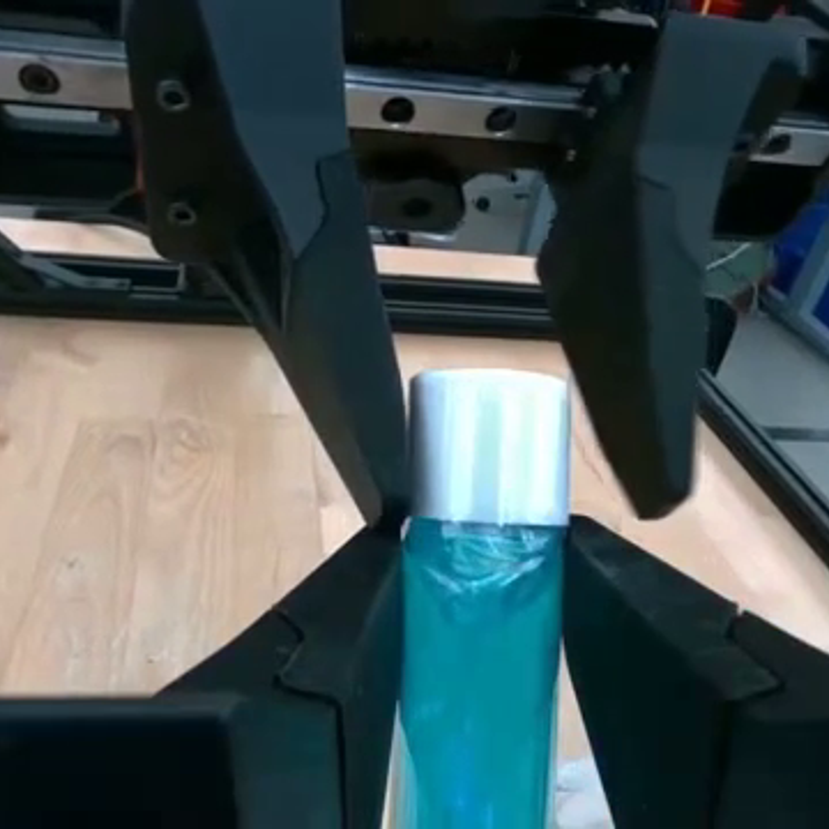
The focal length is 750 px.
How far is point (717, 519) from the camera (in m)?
0.47
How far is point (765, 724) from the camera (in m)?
0.05
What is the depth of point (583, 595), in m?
0.09
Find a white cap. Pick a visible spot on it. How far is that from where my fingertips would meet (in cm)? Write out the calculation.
Where the fingertips would meet: at (476, 544), depth ≈ 10.9 cm
White cap: at (487, 450), depth ≈ 9.5 cm
Forward = object depth - fingertip depth = 9.5 - 10.9 = -1.4 cm
Right of the fingertips ≈ 0.0 cm
Down from the fingertips ≈ -1.4 cm
Total distance = √(forward² + right² + down²) = √((-1.4)² + 0.0² + (-1.4)²) = 2.0 cm
